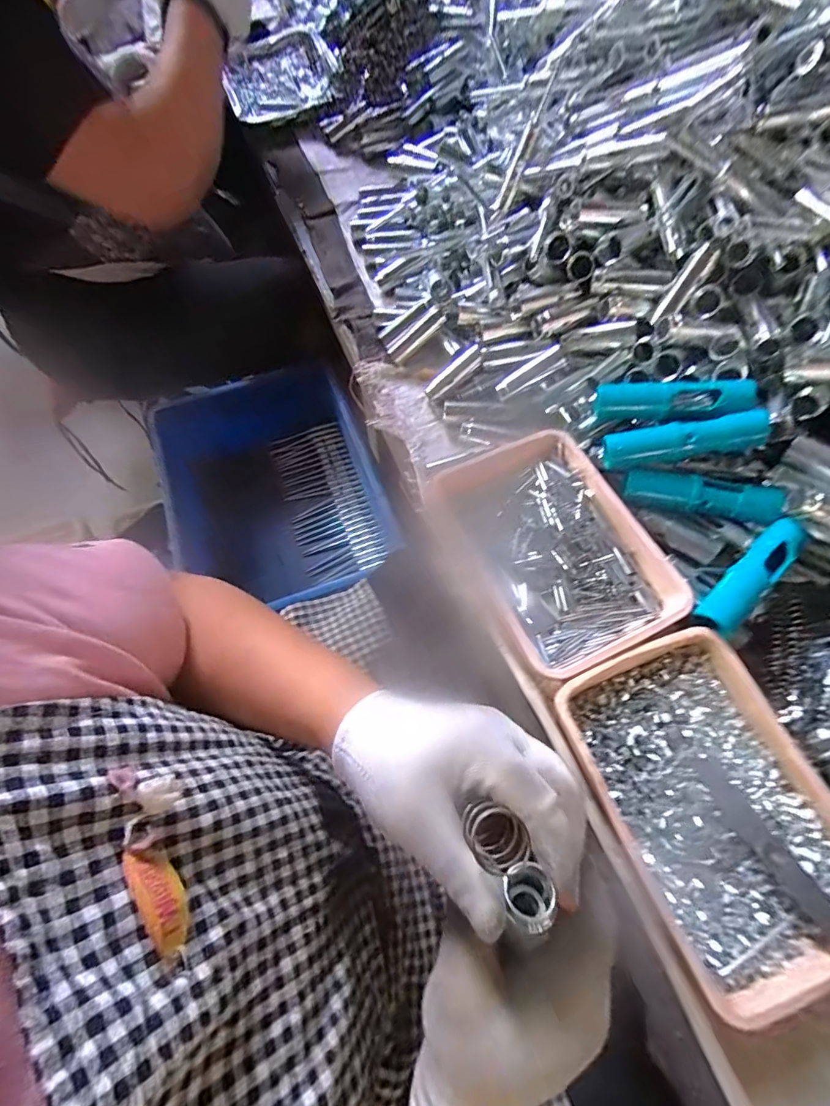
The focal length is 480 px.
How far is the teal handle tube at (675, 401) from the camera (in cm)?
40.8
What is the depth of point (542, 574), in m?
0.386
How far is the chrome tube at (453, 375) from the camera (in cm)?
49.4
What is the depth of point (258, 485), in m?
0.720
